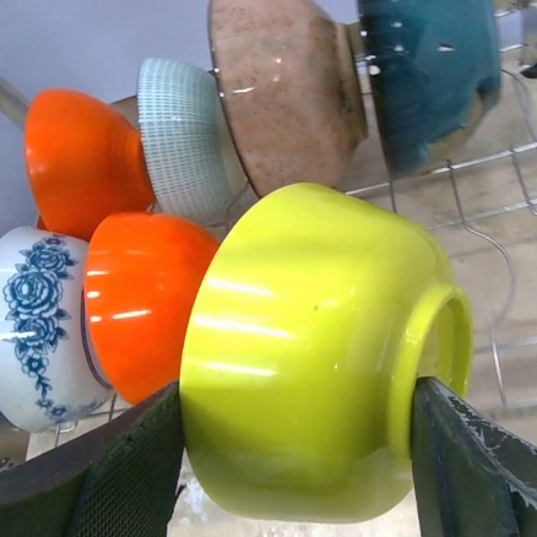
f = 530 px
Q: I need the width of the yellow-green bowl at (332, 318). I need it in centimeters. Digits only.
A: 5.9
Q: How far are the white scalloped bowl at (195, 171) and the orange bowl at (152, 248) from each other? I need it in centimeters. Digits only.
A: 7.4
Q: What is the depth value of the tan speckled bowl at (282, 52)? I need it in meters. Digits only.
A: 0.260
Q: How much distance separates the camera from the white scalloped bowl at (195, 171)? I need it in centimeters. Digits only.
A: 31.1
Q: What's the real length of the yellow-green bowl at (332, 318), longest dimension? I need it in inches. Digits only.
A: 3.7
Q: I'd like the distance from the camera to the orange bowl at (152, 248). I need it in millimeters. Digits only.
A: 258
